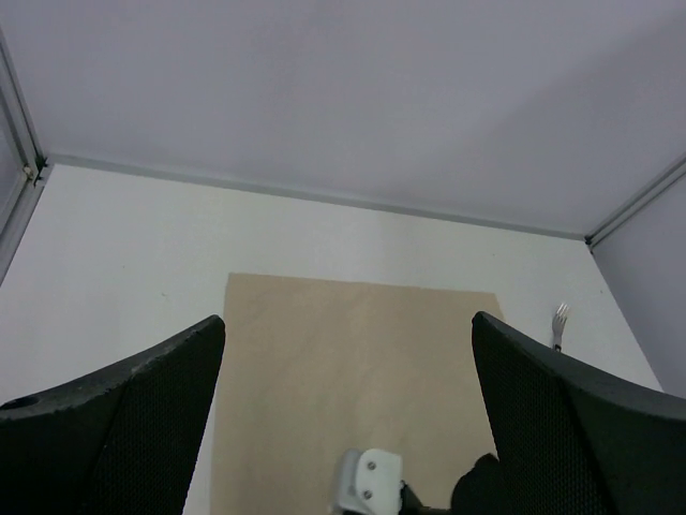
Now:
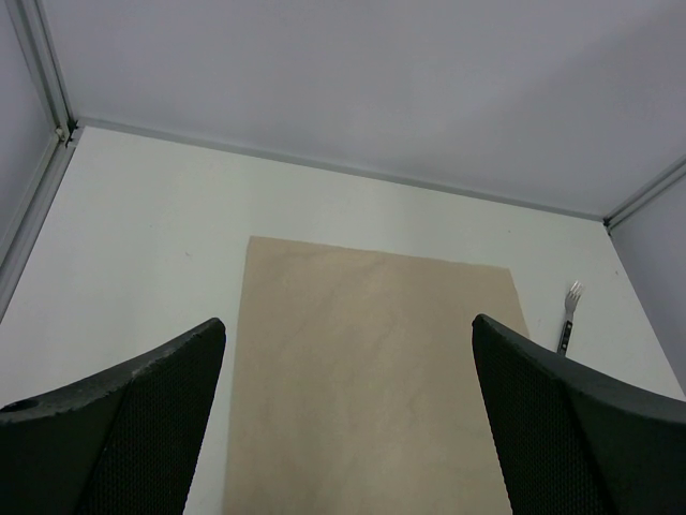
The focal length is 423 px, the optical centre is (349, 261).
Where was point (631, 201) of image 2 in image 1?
[611, 219]
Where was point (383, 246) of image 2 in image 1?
[367, 276]
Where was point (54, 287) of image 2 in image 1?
[19, 337]
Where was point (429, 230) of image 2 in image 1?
[413, 257]
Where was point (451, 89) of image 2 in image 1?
[429, 117]
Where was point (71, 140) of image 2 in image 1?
[39, 178]
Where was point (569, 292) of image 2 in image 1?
[556, 314]
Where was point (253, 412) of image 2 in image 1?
[236, 462]
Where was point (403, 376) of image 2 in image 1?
[392, 412]
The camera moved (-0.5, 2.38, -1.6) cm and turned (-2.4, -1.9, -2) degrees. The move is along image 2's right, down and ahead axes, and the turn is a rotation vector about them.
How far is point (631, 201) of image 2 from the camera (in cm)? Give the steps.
In image 1: (611, 219)
Lens distortion: small
With the camera's turn undone = (611, 219) rotated by (2.4, 1.9, 2) degrees = (634, 210)
Disparity in y = 210 - 201 = 9 px, too small to triangulate
Estimated depth ≈ 99.0 cm
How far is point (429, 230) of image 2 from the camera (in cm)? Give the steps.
In image 1: (413, 257)
Lens distortion: small
With the camera's turn undone = (413, 257) rotated by (2.4, 1.9, 2) degrees = (428, 242)
Disparity in y = 242 - 230 = 12 px
Pixels from centre = 242 - 261 = -19 px
Depth = (focal length × move down - pixels from centre × move ahead) / disparity = (423 × 2.38 - (-19) × (-1.6)) / 12 = (1006.74 - 30.4) / 12 = 976.34 / 12 = 81.4 cm
